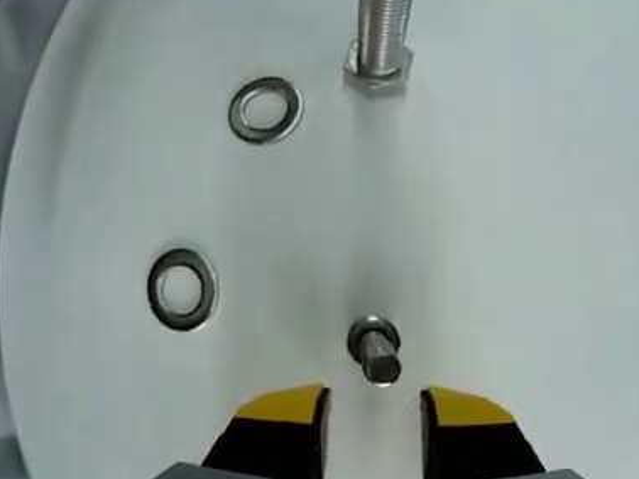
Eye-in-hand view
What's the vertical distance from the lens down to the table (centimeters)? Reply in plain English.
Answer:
It's 14.3 centimetres up.
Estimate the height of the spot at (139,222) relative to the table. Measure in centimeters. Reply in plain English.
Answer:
It's 0.0 centimetres up.
